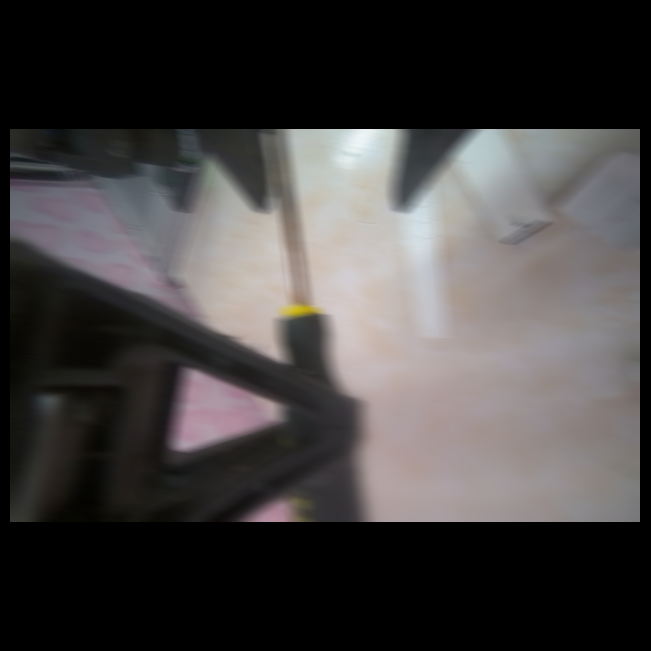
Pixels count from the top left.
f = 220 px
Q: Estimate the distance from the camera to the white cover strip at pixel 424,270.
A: 22.7 cm
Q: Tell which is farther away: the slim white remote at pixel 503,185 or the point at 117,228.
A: the point at 117,228
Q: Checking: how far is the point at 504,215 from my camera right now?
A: 16.5 cm
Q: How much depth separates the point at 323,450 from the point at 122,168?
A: 19.6 cm
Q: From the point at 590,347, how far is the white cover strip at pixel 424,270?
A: 14.8 cm
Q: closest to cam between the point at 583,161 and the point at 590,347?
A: the point at 583,161
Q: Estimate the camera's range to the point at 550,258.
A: 17.7 cm
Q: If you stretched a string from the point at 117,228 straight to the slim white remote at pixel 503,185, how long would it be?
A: 73.3 cm
